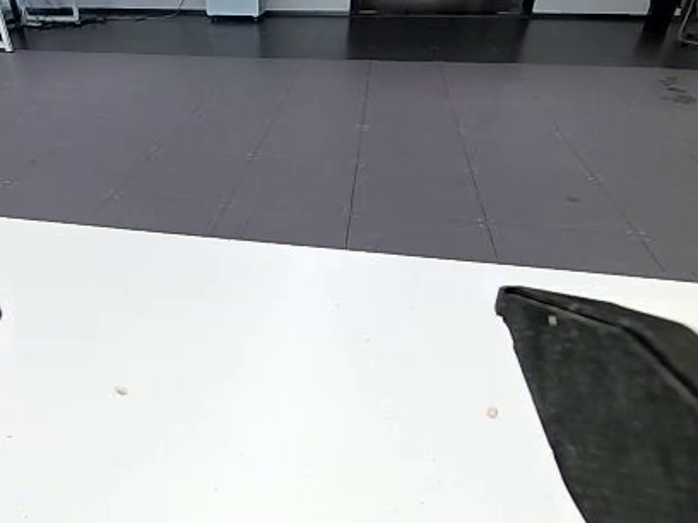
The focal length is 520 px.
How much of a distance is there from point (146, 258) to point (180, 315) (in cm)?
8.1

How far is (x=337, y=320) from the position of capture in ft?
1.208

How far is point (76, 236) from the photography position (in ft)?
1.422

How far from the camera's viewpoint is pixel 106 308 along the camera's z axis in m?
0.360

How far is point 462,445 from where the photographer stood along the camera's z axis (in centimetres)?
29.1

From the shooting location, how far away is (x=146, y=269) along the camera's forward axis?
0.402m

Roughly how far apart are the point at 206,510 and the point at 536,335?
21.5 cm

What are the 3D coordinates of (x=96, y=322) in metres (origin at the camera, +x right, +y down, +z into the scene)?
(-0.179, 0.043, 0.347)

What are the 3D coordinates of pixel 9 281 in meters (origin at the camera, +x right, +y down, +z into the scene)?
(-0.268, 0.015, 0.379)

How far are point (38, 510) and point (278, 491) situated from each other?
11.8 centimetres

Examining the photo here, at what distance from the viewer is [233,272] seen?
0.405m

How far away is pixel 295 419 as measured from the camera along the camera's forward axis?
0.295 metres

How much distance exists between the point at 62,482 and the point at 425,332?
24.1cm

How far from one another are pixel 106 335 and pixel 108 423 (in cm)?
7.8

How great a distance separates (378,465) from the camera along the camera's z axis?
27.4cm

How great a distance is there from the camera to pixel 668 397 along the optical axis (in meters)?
0.066

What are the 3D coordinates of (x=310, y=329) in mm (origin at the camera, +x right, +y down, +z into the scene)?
(-27, 47, 359)
